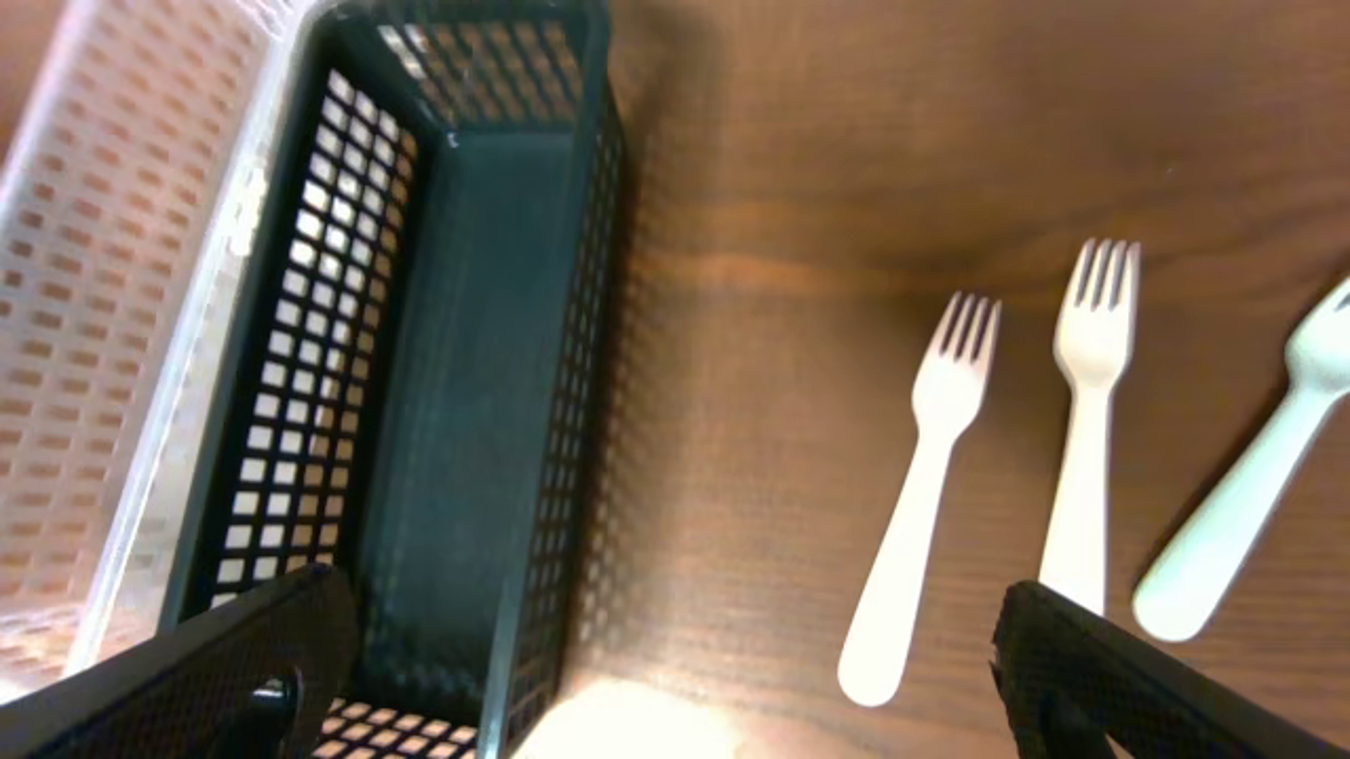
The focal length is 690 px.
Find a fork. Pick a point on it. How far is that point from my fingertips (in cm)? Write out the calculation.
Where the fingertips would meet: at (667, 627), depth ~ 9.5 cm
Fork: at (954, 370), depth ~ 27.2 cm
Forward = object depth - fingertip depth = 27.2 - 9.5 = 17.7 cm
Right of the fingertips ~ 11.4 cm
Down from the fingertips ~ -3.7 cm
Total distance = sqrt(forward**2 + right**2 + down**2) = sqrt(17.7**2 + 11.4**2 + (-3.7)**2) = 21.4 cm
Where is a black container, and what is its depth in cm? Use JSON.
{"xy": [391, 464], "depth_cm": 31.3}
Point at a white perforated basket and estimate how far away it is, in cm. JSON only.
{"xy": [142, 144], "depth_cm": 32.8}
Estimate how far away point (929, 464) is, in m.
0.27
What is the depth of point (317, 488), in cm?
28.5
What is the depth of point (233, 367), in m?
0.24
